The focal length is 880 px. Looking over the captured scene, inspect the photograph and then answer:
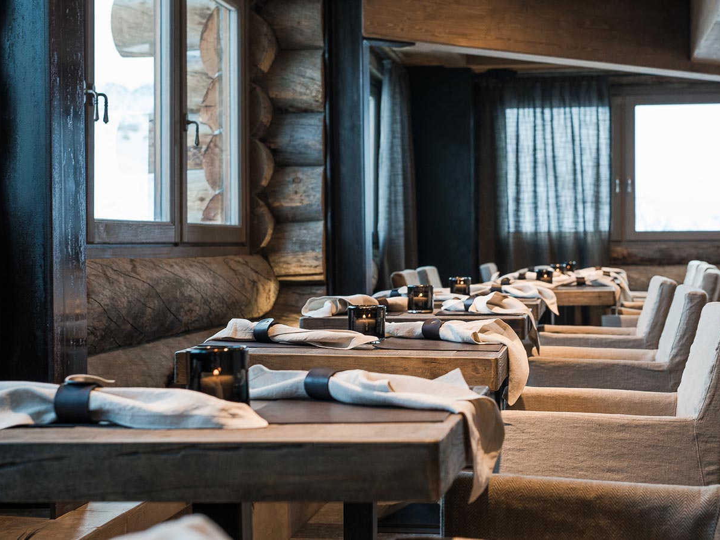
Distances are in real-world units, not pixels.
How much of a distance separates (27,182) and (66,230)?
162mm

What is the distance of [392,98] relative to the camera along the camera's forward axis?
7.32 m

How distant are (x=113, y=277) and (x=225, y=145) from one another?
163 centimetres

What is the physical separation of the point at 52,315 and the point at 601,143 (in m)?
6.78

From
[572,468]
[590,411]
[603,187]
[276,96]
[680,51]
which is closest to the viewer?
[572,468]

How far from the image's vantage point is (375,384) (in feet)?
3.88

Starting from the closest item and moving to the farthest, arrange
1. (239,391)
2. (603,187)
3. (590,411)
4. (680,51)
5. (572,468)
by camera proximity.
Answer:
1. (239,391)
2. (572,468)
3. (590,411)
4. (680,51)
5. (603,187)

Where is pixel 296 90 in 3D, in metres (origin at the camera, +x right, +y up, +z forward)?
(-0.36, 1.01, 4.96)

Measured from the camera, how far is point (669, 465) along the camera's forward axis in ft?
6.12

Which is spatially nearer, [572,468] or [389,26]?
[572,468]

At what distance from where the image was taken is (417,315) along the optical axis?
275cm

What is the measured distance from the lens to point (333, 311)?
8.58ft

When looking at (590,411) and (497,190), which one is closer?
(590,411)

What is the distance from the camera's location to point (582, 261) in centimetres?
827

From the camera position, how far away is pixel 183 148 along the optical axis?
409 cm

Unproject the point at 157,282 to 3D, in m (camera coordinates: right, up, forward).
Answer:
(-0.81, -0.05, 3.56)

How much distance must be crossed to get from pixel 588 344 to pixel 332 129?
211 centimetres

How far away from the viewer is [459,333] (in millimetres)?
2087

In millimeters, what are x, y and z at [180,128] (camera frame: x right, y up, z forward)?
(-813, 645, 4031)

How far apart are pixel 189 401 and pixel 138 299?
240 cm

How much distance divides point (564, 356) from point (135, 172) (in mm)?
1892

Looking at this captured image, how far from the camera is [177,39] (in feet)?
13.1

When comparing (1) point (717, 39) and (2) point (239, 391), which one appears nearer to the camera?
(2) point (239, 391)
